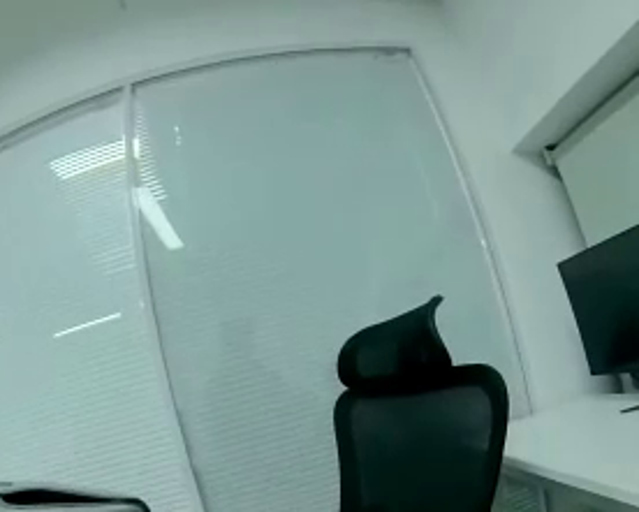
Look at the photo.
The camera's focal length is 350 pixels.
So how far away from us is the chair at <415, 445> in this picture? The distance from the camera to the chair at <415, 445> is 64.1 centimetres.
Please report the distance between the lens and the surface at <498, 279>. From the viewpoint of this photo, the surface at <498, 279> is 127.9 centimetres away.
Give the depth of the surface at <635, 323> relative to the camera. In this image, the depth of the surface at <635, 323> is roughly 76.9 centimetres.
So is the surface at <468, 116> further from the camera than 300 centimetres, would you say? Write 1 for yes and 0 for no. 0
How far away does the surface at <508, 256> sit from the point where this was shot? Looking through the camera, the surface at <508, 256> is about 131.2 centimetres away.
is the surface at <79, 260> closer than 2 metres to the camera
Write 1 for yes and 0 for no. 1
